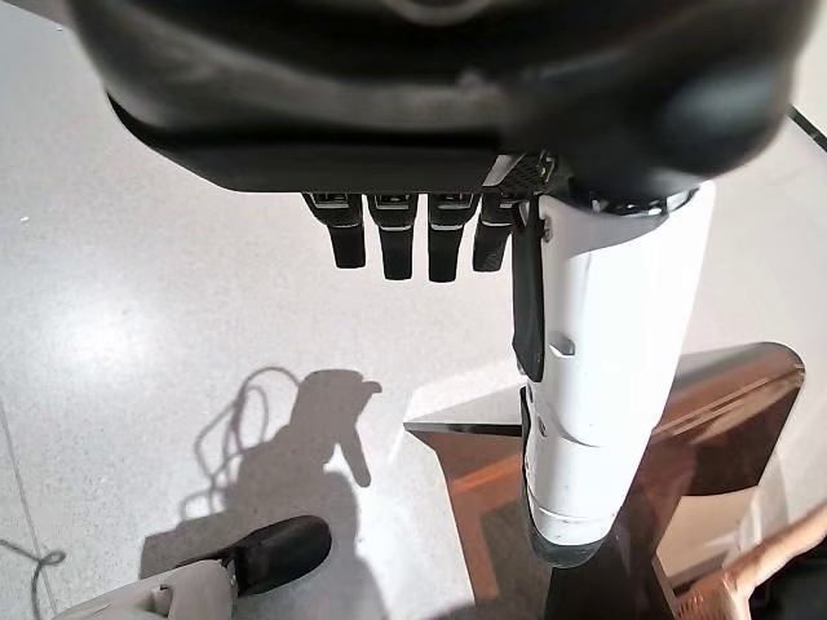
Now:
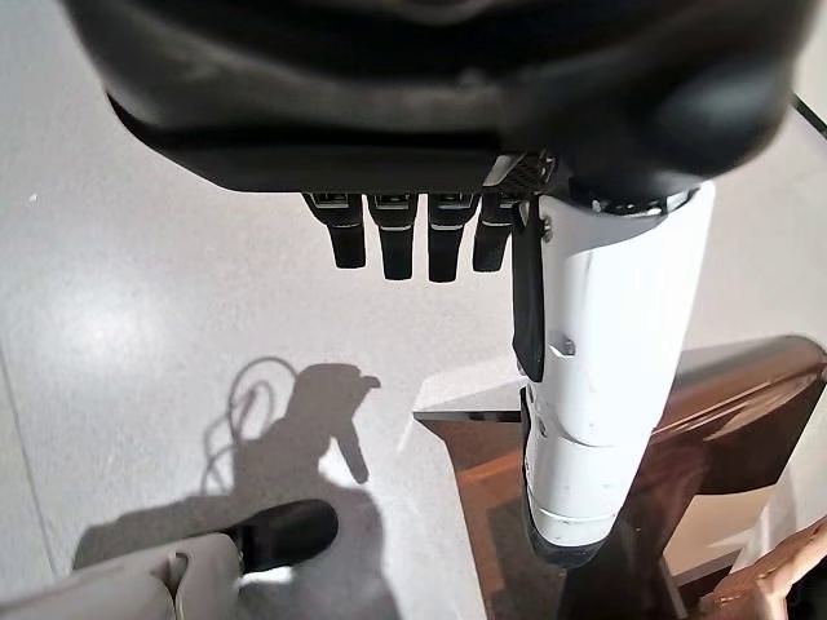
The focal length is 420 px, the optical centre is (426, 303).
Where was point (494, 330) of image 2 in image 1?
[485, 336]
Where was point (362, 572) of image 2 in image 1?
[356, 585]
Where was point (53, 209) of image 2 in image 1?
[43, 231]
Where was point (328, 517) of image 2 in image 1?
[321, 532]
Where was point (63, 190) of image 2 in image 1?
[53, 211]
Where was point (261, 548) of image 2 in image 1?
[255, 568]
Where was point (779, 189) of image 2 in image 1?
[766, 189]
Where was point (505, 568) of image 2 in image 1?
[499, 577]
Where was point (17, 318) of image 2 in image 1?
[8, 340]
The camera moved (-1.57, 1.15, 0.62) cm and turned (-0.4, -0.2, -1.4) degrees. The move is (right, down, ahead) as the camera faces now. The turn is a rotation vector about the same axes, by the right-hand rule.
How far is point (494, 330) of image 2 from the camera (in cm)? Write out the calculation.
Match in image 1: (485, 336)
Lens distortion: small
With the camera's turn undone = (485, 336) rotated by (0.4, 0.2, 1.4) degrees = (486, 335)
Disparity in x = 486 − 494 = -8 px, too small to triangulate
Depth ≈ 70.5 cm
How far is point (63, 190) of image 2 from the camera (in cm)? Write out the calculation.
Match in image 1: (53, 211)
Lens distortion: small
With the camera's turn undone = (53, 211) rotated by (0.4, 0.2, 1.4) degrees = (57, 199)
Disparity in y = 199 − 190 = 9 px, too small to triangulate
Depth ≈ 63.3 cm
